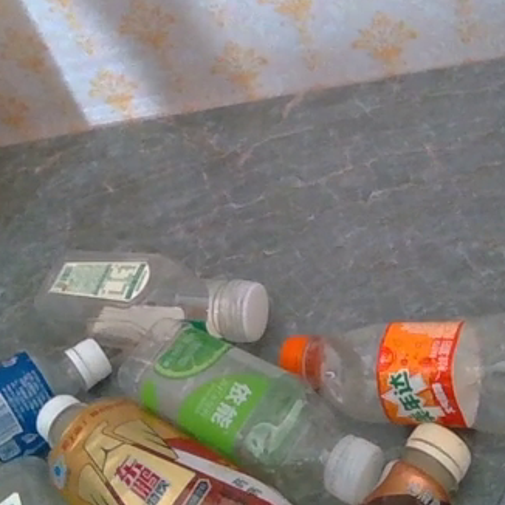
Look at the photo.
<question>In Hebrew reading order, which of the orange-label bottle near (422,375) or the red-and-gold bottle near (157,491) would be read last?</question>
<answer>The red-and-gold bottle</answer>
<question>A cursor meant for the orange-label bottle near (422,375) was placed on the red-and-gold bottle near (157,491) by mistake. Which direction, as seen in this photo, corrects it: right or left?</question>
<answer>Right</answer>
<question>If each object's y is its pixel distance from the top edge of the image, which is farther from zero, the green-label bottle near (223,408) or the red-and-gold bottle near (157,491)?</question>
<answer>The red-and-gold bottle</answer>
